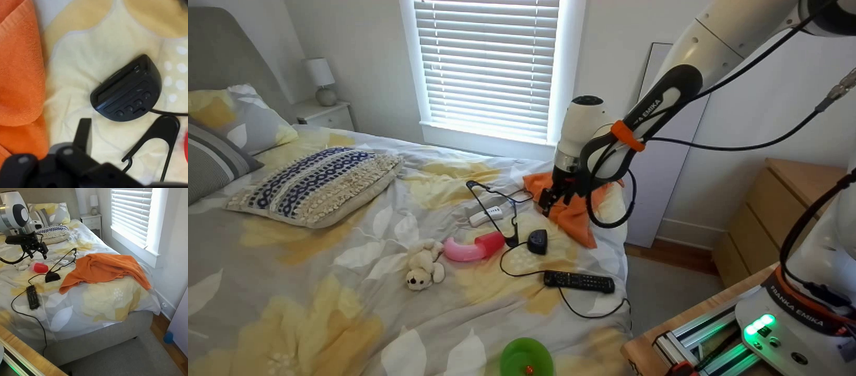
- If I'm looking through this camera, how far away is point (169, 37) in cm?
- 31.2 centimetres
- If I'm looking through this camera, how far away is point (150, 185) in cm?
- 9.4 centimetres
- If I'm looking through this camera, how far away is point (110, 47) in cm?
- 32.4 centimetres
